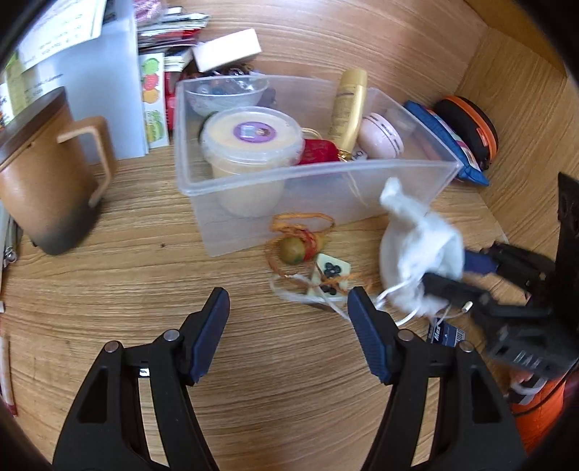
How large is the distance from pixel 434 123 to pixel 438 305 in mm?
335

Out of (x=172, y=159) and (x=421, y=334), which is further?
(x=172, y=159)

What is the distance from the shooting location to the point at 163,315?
119 mm

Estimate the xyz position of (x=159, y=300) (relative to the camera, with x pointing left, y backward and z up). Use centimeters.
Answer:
(8.5, -12.4, -4.3)

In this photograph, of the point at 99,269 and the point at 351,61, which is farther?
the point at 351,61

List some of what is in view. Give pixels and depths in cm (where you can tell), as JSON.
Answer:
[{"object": "bin", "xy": [325, 181], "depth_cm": 12.0}, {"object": "orange case", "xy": [470, 126]}, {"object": "mahjong tile", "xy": [331, 270], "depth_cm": 15.7}, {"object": "pouch", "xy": [416, 246], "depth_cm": 12.0}, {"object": "brown lidded mug", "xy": [43, 174]}, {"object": "bead", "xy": [294, 248], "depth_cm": 14.8}]

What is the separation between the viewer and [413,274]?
123mm

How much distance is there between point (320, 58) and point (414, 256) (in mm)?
312

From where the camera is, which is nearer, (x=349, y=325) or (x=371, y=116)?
(x=349, y=325)

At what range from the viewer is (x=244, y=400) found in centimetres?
10.1

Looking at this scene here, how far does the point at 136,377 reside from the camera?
5.7cm

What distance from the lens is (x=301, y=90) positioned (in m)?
0.214

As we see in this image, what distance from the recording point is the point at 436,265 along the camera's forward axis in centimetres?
12.5

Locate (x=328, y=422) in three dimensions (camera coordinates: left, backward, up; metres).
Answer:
(-0.024, -0.100, -0.117)

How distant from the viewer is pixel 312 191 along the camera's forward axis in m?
0.124

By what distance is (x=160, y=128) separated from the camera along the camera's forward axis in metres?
0.186

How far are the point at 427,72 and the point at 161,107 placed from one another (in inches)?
17.70

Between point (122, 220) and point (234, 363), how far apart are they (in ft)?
0.469
